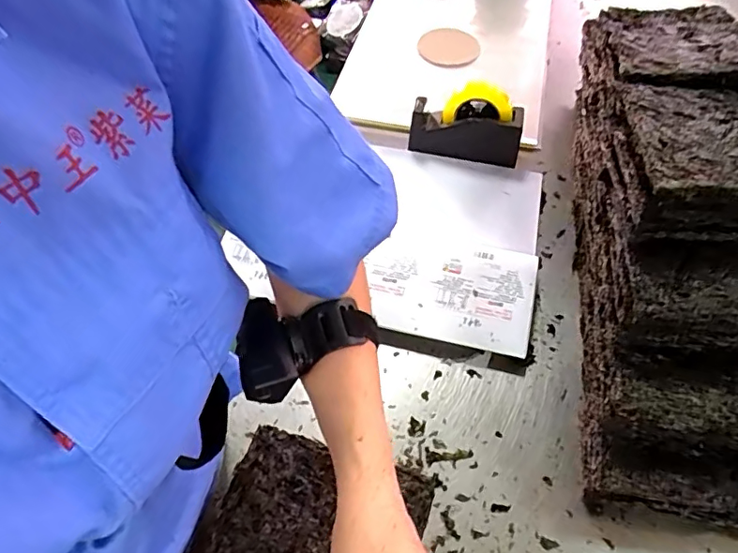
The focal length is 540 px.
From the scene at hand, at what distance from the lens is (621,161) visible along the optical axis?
0.62 meters

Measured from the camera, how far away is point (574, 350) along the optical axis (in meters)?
0.75

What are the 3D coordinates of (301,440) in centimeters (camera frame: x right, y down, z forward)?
(-6.5, 16.1, 53.1)

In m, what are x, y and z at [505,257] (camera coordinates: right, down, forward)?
(0.204, -0.028, 0.787)

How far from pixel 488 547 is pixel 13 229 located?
598mm

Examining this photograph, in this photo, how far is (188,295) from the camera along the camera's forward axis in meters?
0.26

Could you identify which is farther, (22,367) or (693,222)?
(693,222)

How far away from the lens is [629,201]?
598 mm

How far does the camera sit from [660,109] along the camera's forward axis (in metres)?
0.60

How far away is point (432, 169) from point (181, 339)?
2.435 feet

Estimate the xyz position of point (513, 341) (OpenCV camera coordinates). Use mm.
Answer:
(198, 89, 726)

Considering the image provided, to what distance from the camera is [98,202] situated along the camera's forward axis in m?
0.21

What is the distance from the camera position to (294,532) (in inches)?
19.14

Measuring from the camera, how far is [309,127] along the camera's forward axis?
0.30 meters

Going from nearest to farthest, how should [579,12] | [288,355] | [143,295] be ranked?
1. [143,295]
2. [288,355]
3. [579,12]

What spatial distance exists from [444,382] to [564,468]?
0.19 metres

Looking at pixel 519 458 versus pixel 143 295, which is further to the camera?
pixel 519 458

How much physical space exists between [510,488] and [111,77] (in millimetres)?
620

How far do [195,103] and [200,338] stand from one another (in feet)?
0.38

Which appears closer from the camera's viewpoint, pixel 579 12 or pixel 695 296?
pixel 695 296

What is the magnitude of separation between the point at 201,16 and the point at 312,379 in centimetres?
23.5

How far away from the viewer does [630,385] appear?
58.0 cm

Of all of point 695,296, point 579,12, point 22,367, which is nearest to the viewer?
point 22,367
